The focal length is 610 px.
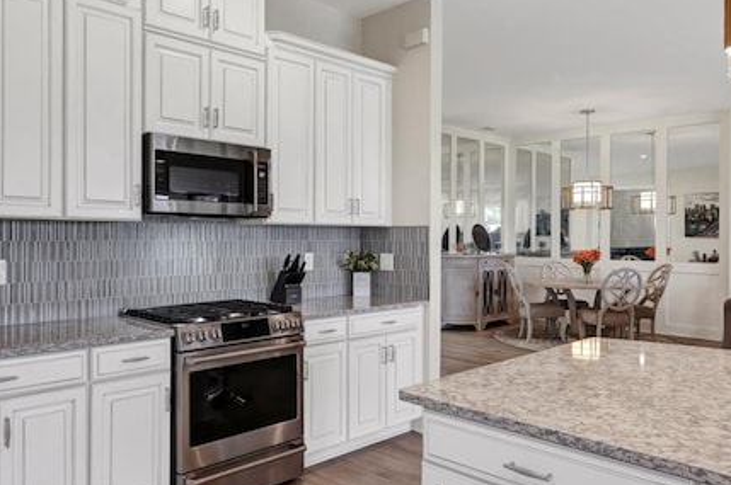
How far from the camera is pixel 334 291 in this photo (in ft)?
13.7

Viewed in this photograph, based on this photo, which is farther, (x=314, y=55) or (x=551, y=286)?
(x=551, y=286)

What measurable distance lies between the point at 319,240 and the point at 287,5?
155 cm

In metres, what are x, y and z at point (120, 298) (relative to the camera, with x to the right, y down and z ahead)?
(-1.27, 0.29, 3.09)

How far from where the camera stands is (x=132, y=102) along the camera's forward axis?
2786mm

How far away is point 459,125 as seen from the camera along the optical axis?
28.3 ft

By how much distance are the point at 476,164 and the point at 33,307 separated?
285 inches

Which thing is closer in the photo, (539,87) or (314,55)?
(314,55)

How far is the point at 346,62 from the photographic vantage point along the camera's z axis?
384 cm

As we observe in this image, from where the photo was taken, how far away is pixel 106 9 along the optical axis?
2695mm

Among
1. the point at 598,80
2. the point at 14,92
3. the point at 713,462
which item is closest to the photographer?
the point at 713,462

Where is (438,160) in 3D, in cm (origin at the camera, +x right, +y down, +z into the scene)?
(48, -55, 408)

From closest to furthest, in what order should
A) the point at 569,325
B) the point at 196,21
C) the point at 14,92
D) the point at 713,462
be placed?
the point at 713,462
the point at 14,92
the point at 196,21
the point at 569,325

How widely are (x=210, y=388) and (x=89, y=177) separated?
1.09 m

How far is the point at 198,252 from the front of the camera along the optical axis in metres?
3.44

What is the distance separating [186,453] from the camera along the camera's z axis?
2667 millimetres

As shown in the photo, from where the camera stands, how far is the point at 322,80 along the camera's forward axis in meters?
3.71

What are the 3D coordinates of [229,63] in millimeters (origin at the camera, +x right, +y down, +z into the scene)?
(-719, -940, 3168)

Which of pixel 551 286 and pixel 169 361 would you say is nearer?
pixel 169 361

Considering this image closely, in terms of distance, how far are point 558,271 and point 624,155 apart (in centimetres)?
185

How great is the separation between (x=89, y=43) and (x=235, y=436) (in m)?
1.92

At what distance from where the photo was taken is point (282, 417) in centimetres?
308

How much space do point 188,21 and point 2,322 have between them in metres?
1.67
